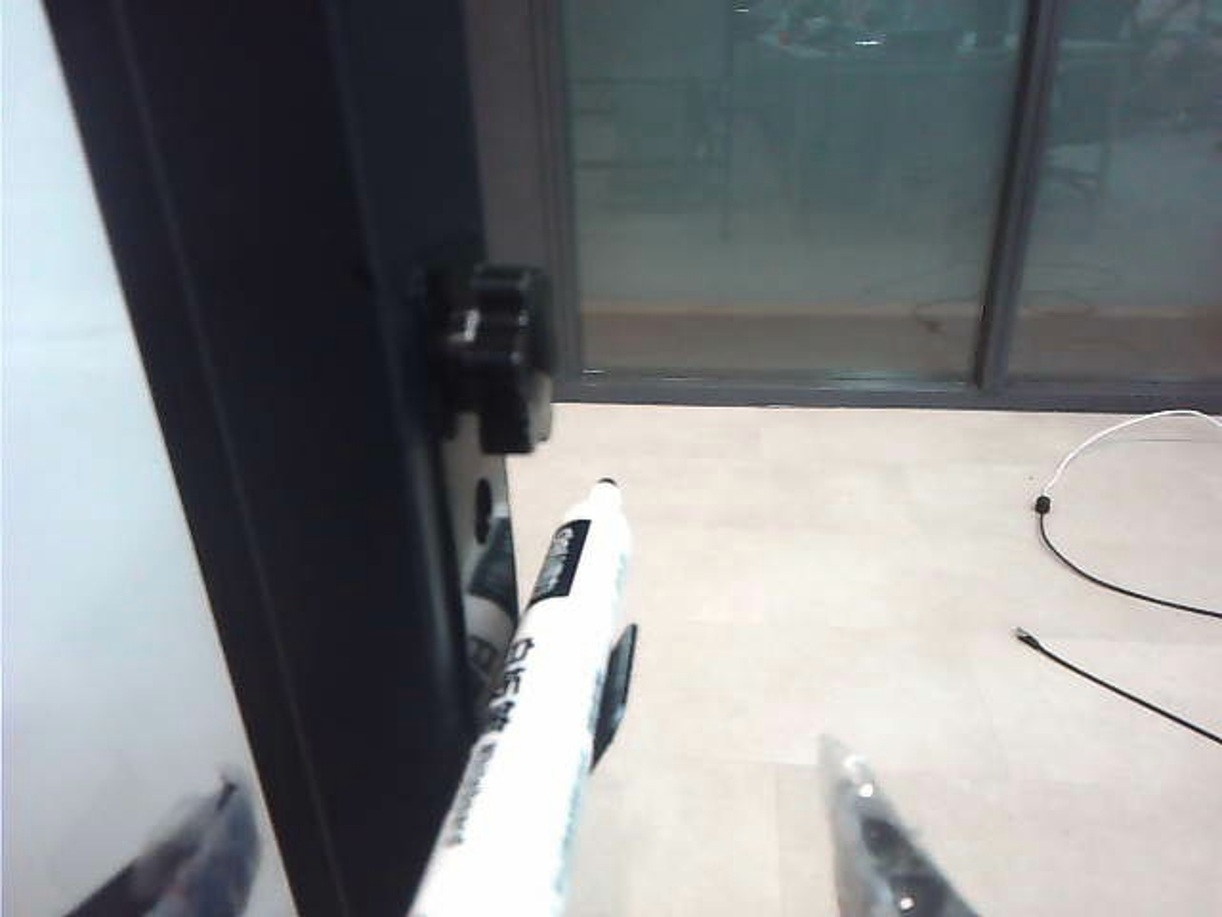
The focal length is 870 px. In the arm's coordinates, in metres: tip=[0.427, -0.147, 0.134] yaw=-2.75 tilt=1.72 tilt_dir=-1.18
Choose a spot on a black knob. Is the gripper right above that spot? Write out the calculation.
Black knob: pixel (493, 352)
Going straight down, the gripper lands at: (542, 823)
Gap right in the picture ≈ -0.006 m
Gap up in the picture ≈ 0.021 m
Picture right, in the arm's axes = (cos(yaw), sin(yaw)) = (cos(-2.75), sin(-2.75)) = (-0.924, -0.382)
Picture up, in the arm's axes = (-sin(yaw), cos(yaw)) = (0.382, -0.924)
Move = gap right × picture right + gap up × picture up = -0.006 × (-0.924, -0.382) + 0.021 × (0.382, -0.924) = (0.014, -0.017) m
Goal = tip + move = (0.427, -0.147) + (0.014, -0.017) = (0.441, -0.164) m
Length of the move = √(0.014² + (-0.017)²) = 0.022 m
Lined up (within 0.02 m)? 0.022 ≥ 0.02, so no
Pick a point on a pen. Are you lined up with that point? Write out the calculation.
Pen: pixel (545, 726)
Going straight down, the gripper lands at: (542, 823)
Gap right in the picture ≈ -0.001 m
Gap up in the picture ≈ 0.016 m
Picture right, in the arm's axes = (cos(yaw), sin(yaw)) = (cos(-2.75), sin(-2.75)) = (-0.924, -0.382)
Picture up, in the arm's axes = (-sin(yaw), cos(yaw)) = (0.382, -0.924)
Move = gap right × picture right + gap up × picture up = -0.001 × (-0.924, -0.382) + 0.016 × (0.382, -0.924) = (0.007, -0.014) m
Goal = tip + move = (0.427, -0.147) + (0.007, -0.014) = (0.434, -0.161) m
Length of the move = √(0.007² + (-0.014)²) = 0.016 m
Lined up (within 0.02 m)? 0.016 < 0.02, so yes
